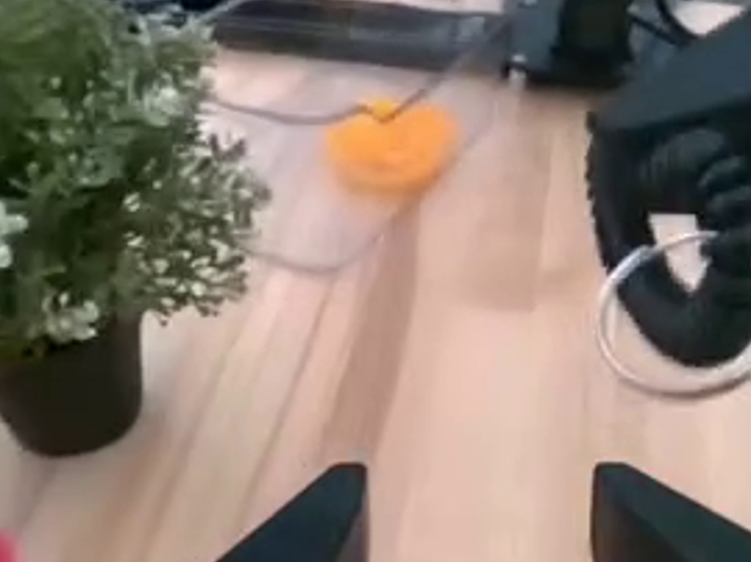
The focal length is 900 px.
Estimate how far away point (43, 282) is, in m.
0.311
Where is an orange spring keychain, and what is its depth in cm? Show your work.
Location: (390, 148)
Edges: (325, 139), (453, 154)
Size in the image = sqrt((453 - 325)^2 + (154 - 139)^2) = 129 px
Physical size ≈ 9.0 cm
Distance from the camera = focal length * physical size / size in the image = 900 * 9.0 / 129 = 62.8 cm
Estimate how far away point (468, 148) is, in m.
0.646
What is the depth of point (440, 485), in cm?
42.8
